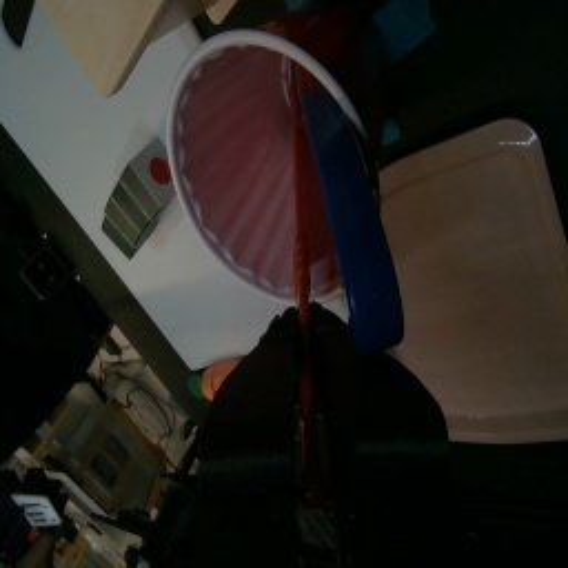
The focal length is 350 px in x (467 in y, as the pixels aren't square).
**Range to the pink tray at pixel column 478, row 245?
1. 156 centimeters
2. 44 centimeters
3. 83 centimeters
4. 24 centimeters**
4. 24 centimeters

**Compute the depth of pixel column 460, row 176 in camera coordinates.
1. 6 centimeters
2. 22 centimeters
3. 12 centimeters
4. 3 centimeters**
2. 22 centimeters

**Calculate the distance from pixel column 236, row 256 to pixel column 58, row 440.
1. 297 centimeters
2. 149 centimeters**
1. 297 centimeters

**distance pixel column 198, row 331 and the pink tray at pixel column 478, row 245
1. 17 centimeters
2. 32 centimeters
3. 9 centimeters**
2. 32 centimeters

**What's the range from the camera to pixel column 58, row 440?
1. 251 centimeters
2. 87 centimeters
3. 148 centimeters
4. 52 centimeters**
1. 251 centimeters

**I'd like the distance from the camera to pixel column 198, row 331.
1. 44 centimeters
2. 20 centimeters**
1. 44 centimeters

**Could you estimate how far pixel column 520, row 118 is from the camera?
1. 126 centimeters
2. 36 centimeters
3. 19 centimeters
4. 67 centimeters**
3. 19 centimeters

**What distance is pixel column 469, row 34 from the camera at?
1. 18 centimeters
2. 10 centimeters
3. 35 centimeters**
1. 18 centimeters

